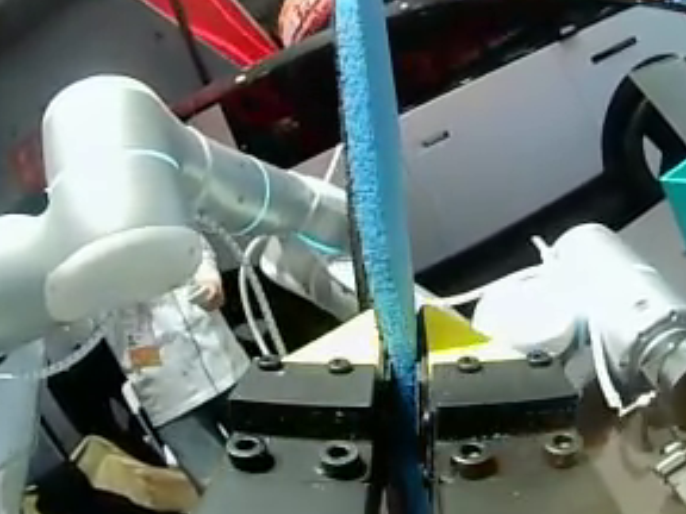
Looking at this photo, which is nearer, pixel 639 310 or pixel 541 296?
pixel 639 310

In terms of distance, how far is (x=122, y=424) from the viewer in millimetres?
3152

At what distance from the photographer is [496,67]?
8.158 ft

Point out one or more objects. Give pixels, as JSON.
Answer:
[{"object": "insole", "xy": [370, 201]}]

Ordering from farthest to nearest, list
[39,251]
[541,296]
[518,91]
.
[518,91] > [541,296] > [39,251]

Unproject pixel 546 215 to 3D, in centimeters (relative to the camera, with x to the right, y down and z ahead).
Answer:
(109.0, -19.5, 256.8)

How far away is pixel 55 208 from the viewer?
0.358 meters

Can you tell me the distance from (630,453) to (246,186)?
19.72 inches

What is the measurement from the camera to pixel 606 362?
425 millimetres

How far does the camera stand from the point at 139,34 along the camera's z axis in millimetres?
5463

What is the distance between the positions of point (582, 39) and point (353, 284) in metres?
2.470

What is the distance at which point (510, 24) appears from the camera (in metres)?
2.428

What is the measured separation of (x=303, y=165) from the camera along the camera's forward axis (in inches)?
104.31

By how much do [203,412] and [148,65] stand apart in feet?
17.844

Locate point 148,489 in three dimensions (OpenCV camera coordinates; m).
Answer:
(-0.744, 0.927, 1.702)

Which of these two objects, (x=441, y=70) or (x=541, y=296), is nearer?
(x=541, y=296)

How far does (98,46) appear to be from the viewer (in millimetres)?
5463

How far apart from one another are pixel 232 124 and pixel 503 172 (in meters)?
1.516
